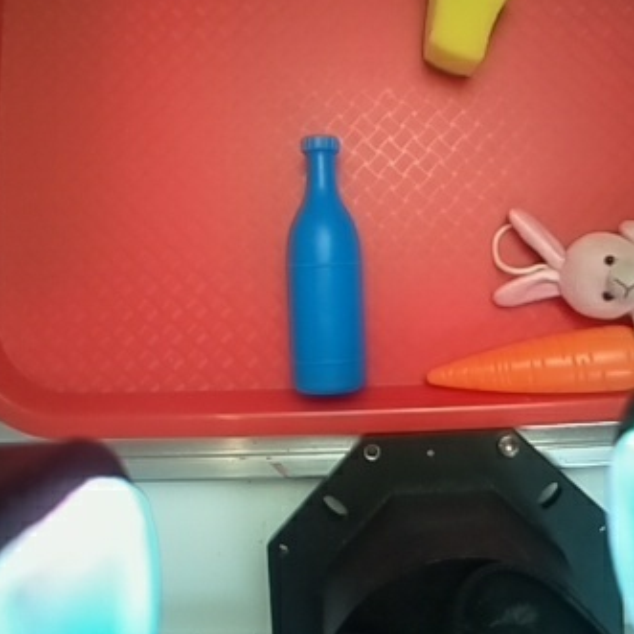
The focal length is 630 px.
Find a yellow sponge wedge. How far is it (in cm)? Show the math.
Location: (466, 0)
Opposite edges: (428, 3), (505, 4)
Span in pixels = √((505 - 428)² + (4 - 3)²) = 77 px
Physical span ≈ 3.6 cm
Depth = focal length · physical span / span in pixels = 630 · 3.6 / 77 = 29.5 cm
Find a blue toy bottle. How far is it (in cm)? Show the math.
Location: (324, 274)
Opposite edges: (327, 136), (327, 395)
Span in pixels = 395 - 136 = 259 px
Physical span ≈ 11.5 cm
Depth = focal length · physical span / span in pixels = 630 · 11.5 / 259 = 28.0 cm
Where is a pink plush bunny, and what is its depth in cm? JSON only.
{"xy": [631, 267], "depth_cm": 28.1}
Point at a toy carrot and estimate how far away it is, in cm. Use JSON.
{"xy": [562, 355], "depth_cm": 28.1}
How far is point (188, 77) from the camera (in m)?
0.301
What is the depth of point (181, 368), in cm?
29.3
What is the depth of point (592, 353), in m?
0.279
